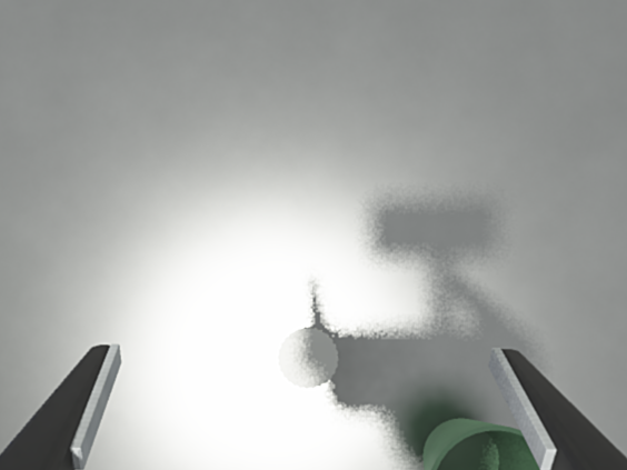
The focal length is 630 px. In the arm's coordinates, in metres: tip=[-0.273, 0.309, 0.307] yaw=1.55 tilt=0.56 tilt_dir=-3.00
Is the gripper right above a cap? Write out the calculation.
Cap: pixel (308, 358)
Spot straight below the gripper: (322, 324)
Offset right in the picture ≈ -0.011 m
Offset up in the picture ≈ -0.026 m
Picture right, in the arm's axes = (cos(yaw), sin(yaw)) = (cos(1.55), sin(1.55)) = (0.021, 1.000)
Picture up, in the arm's axes = (-sin(yaw), cos(yaw)) = (-1.000, 0.021)
Move = offset right * picture right + offset up * picture up = -0.011 * (0.021, 1.000) + (-0.026) * (-1.000, 0.021) = (0.026, -0.012) m
Goal = tip + move = (-0.273, 0.309) + (0.026, -0.012) = (-0.247, 0.297) m
Length of the move = sqrt(0.026^2 + (-0.012)^2) = 0.029 m
Lined up (within 0.02 m)? 0.029 >= 0.02, so no
